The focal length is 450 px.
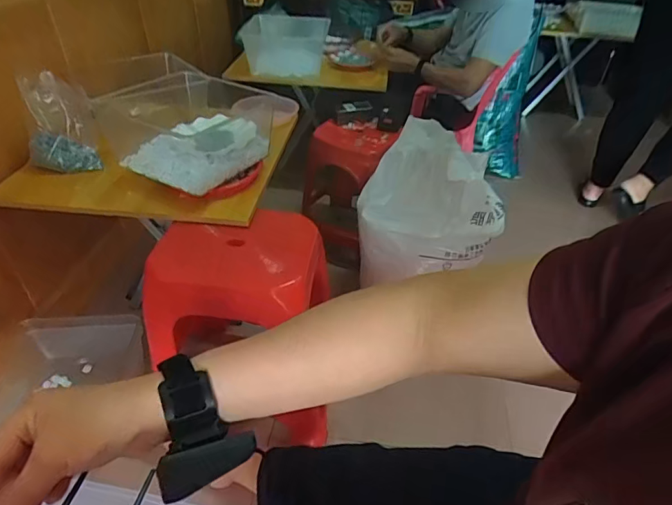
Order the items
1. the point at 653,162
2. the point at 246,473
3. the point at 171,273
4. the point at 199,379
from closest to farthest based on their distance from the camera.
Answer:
the point at 199,379, the point at 171,273, the point at 246,473, the point at 653,162

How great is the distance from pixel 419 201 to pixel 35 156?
0.93 meters

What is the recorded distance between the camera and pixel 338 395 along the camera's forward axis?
1.213ft

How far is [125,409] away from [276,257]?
65.5cm

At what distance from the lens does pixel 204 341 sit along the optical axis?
1.35 meters

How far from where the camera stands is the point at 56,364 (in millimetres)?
1223

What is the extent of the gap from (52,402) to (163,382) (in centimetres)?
7.5

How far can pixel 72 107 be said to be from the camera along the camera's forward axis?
110.7cm

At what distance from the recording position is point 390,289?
0.36m

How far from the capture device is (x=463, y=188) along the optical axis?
3.419ft

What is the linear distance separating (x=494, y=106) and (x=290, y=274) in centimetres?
144.7

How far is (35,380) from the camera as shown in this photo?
1.18 metres

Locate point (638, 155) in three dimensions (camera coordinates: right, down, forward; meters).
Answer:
(1.300, -0.414, 1.946)

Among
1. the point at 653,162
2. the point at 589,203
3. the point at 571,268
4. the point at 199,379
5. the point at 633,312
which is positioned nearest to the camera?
the point at 633,312

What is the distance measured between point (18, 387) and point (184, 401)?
109.1cm

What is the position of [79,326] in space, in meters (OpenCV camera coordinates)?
(-0.677, 0.195, 1.202)

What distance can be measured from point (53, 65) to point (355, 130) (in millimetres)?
901

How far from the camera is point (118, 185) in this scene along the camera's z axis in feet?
3.87

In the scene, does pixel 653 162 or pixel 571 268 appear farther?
pixel 653 162

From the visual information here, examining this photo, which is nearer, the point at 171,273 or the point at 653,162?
the point at 171,273

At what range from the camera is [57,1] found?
1575 mm

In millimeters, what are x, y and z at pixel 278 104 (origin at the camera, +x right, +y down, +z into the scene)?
(-174, -443, 1388)

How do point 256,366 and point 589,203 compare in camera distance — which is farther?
point 589,203
